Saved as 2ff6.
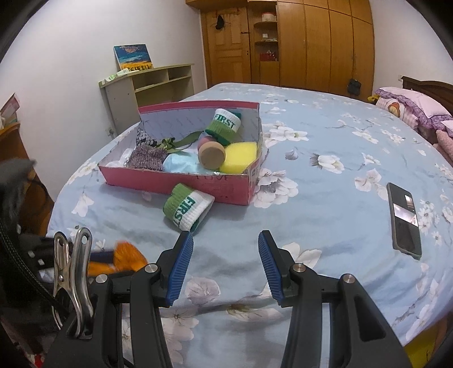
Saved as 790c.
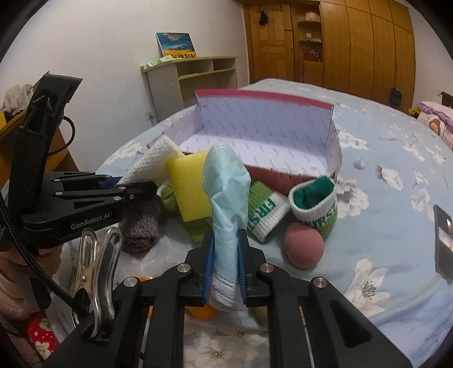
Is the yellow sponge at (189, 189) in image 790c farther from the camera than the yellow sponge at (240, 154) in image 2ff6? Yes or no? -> No
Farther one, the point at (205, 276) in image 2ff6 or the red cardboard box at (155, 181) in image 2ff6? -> The red cardboard box at (155, 181) in image 2ff6
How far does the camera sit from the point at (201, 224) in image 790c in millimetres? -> 192 mm
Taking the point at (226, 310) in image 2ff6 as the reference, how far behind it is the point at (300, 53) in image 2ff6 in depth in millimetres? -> 1714 mm
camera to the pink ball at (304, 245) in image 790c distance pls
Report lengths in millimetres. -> 140 mm
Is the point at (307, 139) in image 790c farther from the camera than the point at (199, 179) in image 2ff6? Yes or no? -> Yes
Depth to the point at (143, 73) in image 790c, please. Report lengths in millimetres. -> 1175 mm
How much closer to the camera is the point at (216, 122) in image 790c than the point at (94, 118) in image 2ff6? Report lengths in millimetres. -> 745 mm
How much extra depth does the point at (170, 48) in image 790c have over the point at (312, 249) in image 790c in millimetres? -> 1108 mm
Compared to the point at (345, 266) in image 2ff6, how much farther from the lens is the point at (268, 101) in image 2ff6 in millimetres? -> 513 mm
